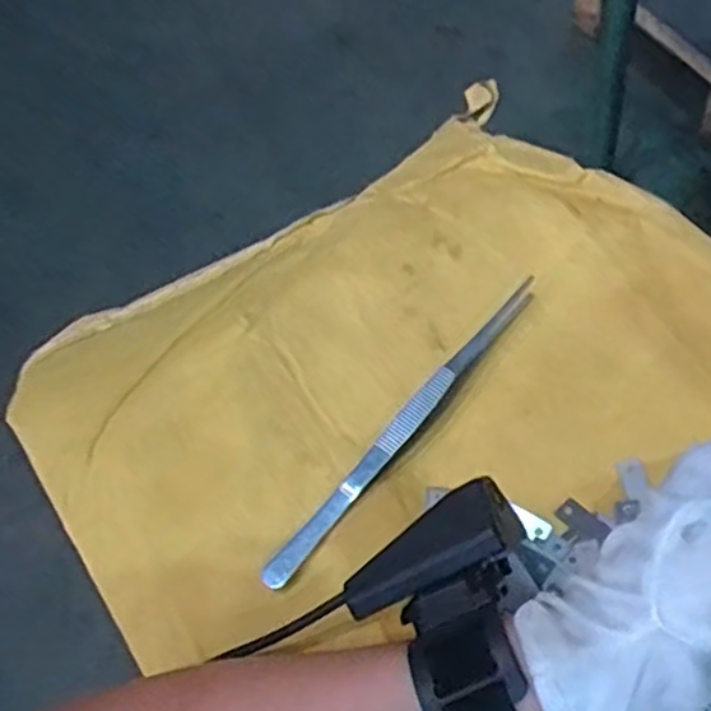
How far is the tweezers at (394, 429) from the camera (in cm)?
38.5
